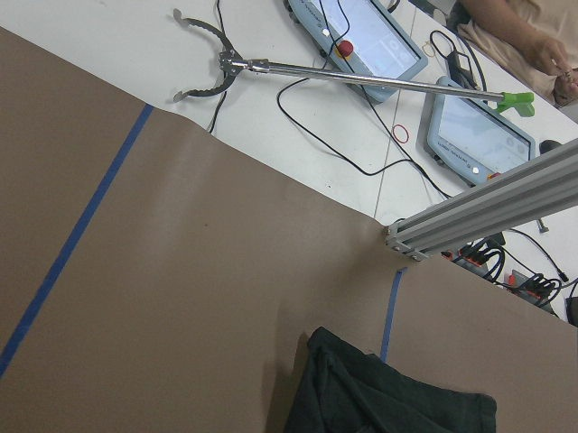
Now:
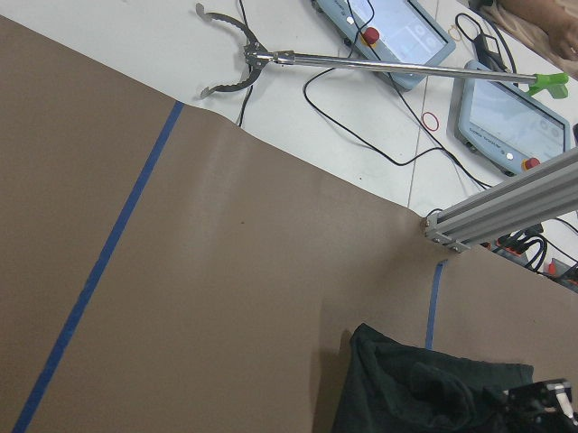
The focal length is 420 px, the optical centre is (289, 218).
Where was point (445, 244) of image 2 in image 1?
[405, 252]
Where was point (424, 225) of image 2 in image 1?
[385, 234]
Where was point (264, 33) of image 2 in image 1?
[240, 41]
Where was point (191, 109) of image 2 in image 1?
[160, 113]
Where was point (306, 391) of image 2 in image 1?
[261, 391]
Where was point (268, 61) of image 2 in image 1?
[243, 69]
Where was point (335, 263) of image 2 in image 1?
[296, 268]
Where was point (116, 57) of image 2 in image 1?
[91, 57]
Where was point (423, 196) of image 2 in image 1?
[389, 205]
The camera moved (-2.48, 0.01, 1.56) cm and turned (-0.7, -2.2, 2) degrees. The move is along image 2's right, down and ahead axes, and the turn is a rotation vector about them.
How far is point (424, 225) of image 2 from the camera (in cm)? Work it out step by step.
Same point in image 1: (385, 234)
Lens distortion: small
Corrected for the turn = (385, 234) rotated by (0.7, 2.2, -2) degrees = (403, 225)
Shift in x = 403 - 424 = -21 px
Pixels from centre = 403 - 289 = 114 px
Depth = (focal length × move right - pixels from centre × move ahead) / shift = (420 × (-2.48) - 114 × 1.56) / (-21) = (-1041.6 - 177.84) / (-21) = -1219.44 / (-21) = 58.1 cm
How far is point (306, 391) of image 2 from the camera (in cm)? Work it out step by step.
Same point in image 1: (261, 391)
Lens distortion: small
Corrected for the turn = (261, 391) rotated by (0.7, 2.2, -2) degrees = (283, 385)
Shift in x = 283 - 306 = -23 px
Pixels from centre = 283 - 289 = -6 px
Depth = (focal length × move right - pixels from centre × move ahead) / shift = (420 × (-2.48) - (-6) × 1.56) / (-23) = (-1041.6 - (-9.36)) / (-23) = -1032.24 / (-23) = 44.9 cm
